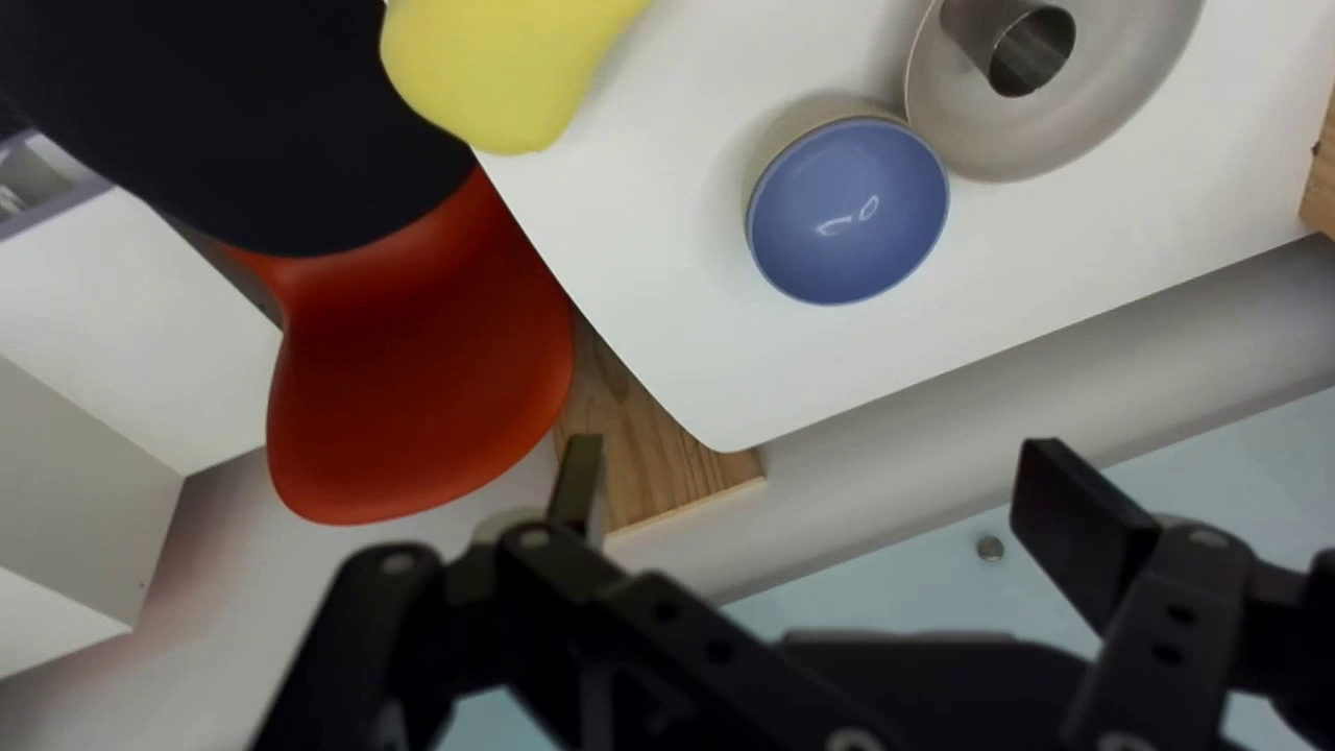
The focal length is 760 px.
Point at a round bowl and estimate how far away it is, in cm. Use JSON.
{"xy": [851, 214], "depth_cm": 62.5}
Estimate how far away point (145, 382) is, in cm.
106.3
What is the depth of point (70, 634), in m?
1.03
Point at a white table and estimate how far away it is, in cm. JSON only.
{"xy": [669, 241], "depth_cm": 66.8}
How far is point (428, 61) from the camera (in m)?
0.45
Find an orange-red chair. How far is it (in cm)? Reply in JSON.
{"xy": [416, 396], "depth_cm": 87.7}
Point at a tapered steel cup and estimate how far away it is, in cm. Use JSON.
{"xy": [1010, 44], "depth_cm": 49.3}
